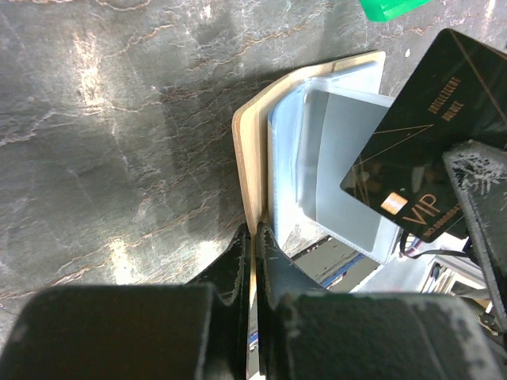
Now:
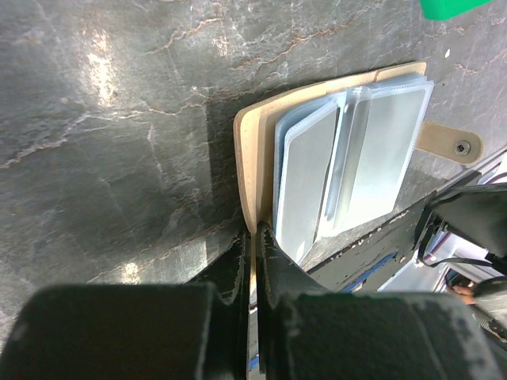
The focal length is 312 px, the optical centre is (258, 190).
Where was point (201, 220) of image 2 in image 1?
[170, 210]
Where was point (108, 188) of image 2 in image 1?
[77, 179]
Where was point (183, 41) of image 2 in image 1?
[140, 45]
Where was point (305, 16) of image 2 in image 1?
[257, 21]
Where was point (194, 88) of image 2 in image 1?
[153, 87]
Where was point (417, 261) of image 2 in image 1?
[401, 255]
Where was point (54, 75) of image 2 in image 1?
[20, 77]
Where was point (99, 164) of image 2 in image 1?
[67, 156]
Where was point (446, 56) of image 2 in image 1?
[406, 55]
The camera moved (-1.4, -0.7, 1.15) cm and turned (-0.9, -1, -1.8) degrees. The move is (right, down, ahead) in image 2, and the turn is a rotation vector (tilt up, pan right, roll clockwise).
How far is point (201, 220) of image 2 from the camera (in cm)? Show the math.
Match in image 1: (170, 210)
Lens distortion: small
Without the rotation = (170, 210) rotated by (0.9, 1, 1.8) degrees = (175, 202)
Shift in x = 175 - 201 = -26 px
Pixels from centre = 175 - 258 = -83 px
Depth = (focal length * move right - pixels from centre * move ahead) / shift = (312 * (-1.4) - (-83) * 1.15) / (-26) = (-436.8 - (-95.45)) / (-26) = -341.35 / (-26) = 13.1 cm
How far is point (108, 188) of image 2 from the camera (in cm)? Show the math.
Match in image 1: (77, 179)
Lens distortion: small
Without the rotation = (77, 179) rotated by (0.9, 1, 1.8) degrees = (85, 169)
Shift in x = 85 - 108 = -23 px
Pixels from centre = 85 - 258 = -173 px
Depth = (focal length * move right - pixels from centre * move ahead) / shift = (312 * (-1.4) - (-173) * 1.15) / (-23) = (-436.8 - (-198.95)) / (-23) = -237.85 / (-23) = 10.3 cm
